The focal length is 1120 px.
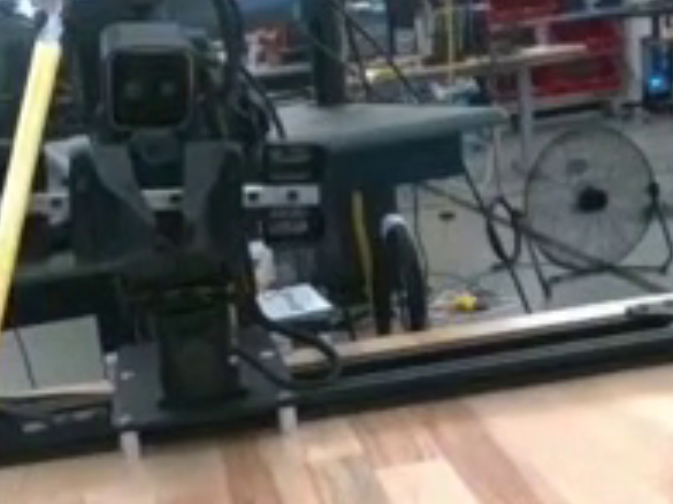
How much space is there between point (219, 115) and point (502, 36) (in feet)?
15.924

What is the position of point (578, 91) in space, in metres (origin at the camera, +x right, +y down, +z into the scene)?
(1.088, -0.717, 5.434)

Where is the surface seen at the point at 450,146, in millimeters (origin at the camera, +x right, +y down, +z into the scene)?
(115, -107, 1224)

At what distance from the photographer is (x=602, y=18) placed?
5335 mm

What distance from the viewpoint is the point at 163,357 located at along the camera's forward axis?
0.753 meters

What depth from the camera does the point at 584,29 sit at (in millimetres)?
5415

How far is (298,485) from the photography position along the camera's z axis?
0.647 metres

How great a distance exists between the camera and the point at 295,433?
2.416ft

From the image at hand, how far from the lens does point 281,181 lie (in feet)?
1.965

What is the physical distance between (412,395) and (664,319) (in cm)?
20.4

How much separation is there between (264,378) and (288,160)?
219 millimetres

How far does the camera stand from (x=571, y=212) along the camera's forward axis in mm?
4155

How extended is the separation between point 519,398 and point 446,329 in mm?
149

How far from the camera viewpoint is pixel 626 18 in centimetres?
535.8

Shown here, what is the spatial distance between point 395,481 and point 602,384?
19.6cm

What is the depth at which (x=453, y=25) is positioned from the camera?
514.3 cm

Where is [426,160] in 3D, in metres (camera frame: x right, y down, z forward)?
(0.090, -0.093, 1.218)
